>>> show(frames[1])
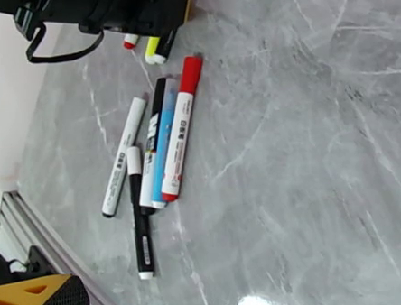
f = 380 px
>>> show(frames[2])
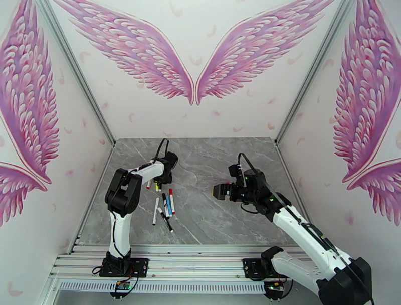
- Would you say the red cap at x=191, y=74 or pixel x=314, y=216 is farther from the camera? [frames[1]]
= red cap at x=191, y=74
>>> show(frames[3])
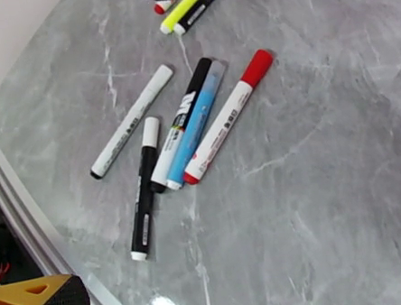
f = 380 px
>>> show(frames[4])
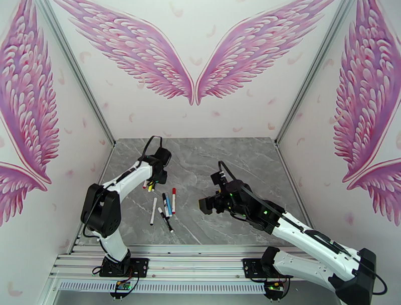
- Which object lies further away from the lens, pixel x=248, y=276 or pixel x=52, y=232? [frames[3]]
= pixel x=52, y=232
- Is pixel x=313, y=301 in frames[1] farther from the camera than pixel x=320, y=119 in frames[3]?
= No.
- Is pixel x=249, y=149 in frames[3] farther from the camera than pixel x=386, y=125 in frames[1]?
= Yes.
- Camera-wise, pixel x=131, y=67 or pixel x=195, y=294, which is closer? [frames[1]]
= pixel x=195, y=294
